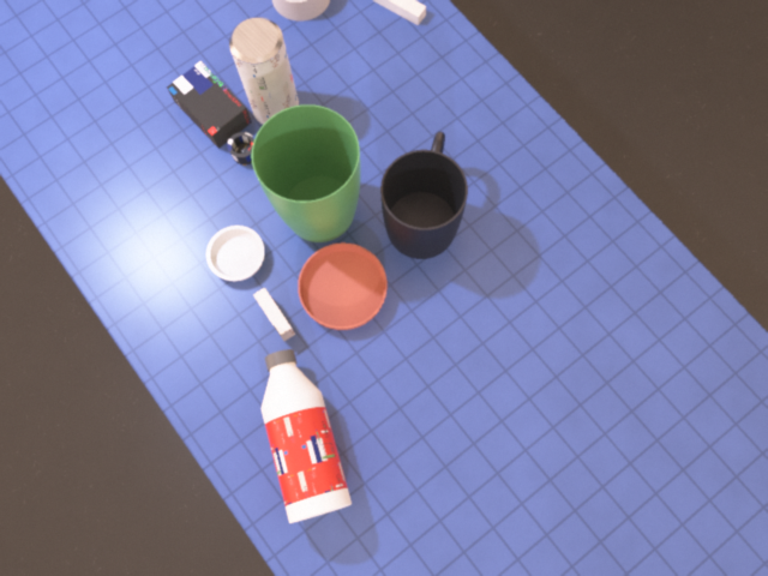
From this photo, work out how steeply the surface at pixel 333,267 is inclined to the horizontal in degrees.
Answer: 0
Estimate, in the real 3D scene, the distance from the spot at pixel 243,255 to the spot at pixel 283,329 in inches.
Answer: 4
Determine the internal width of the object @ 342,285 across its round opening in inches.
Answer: 3
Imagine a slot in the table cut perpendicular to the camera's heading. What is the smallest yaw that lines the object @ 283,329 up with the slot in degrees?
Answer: 56
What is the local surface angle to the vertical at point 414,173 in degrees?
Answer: 2
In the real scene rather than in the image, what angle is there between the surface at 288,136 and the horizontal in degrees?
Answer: 87
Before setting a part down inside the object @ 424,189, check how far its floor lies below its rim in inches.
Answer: 4
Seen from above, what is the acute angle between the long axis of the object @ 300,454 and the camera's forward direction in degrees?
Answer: 13
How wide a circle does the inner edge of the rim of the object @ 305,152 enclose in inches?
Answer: 4
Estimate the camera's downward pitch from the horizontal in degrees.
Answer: 73
